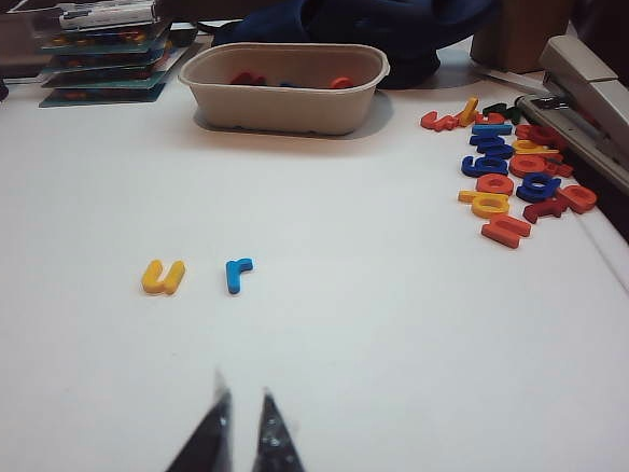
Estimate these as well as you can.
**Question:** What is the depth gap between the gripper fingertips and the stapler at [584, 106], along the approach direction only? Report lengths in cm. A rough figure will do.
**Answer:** 31 cm in the pointing direction.

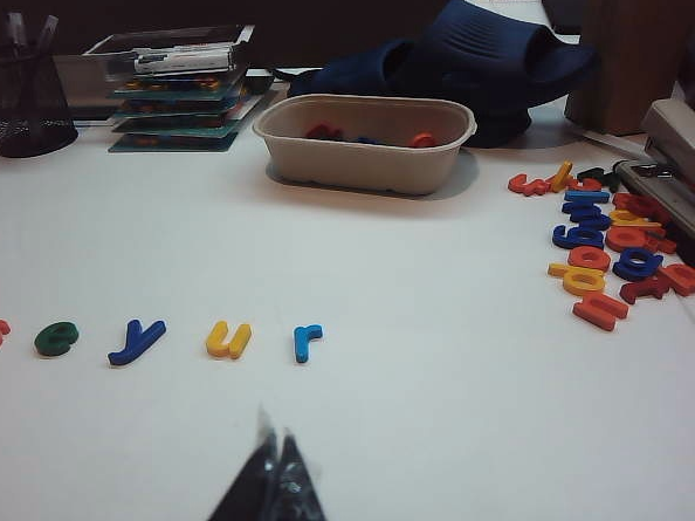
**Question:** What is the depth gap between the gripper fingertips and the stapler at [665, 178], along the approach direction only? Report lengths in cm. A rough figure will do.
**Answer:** 32 cm in the pointing direction.

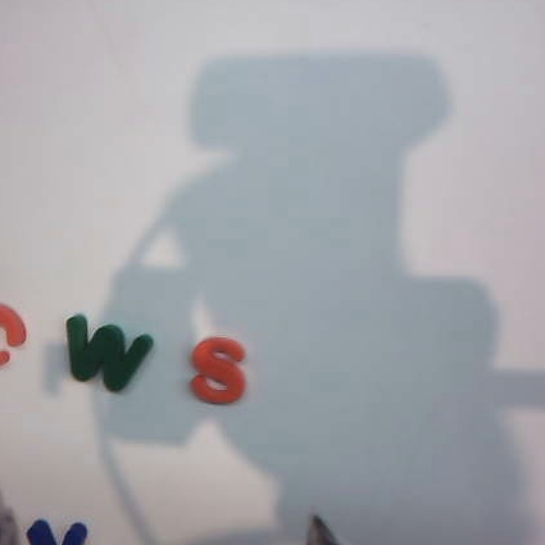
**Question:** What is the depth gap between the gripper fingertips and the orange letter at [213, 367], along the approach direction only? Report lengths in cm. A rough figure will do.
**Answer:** 10 cm in the pointing direction.

